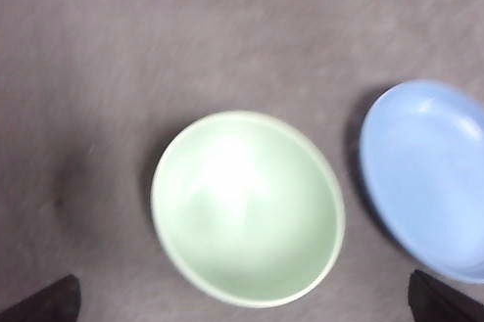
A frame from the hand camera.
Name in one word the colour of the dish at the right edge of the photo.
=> Blue
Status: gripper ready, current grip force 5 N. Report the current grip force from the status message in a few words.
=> 5 N
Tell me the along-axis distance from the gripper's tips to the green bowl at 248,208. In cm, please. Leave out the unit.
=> 21.6
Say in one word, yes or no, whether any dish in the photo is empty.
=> Yes
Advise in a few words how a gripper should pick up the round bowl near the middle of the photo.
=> Grip gently by the rim
